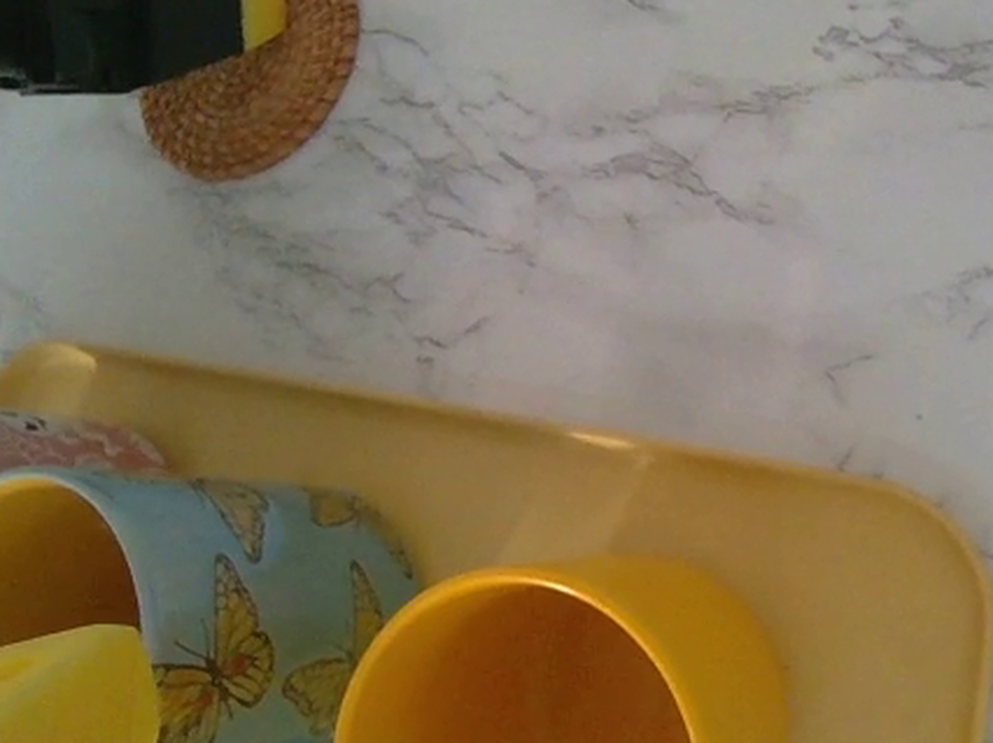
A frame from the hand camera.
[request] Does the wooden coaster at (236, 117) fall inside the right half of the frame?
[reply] no
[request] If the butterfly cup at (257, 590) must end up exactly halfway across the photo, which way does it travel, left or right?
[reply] right
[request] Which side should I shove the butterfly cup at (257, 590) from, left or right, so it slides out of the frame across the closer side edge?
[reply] right
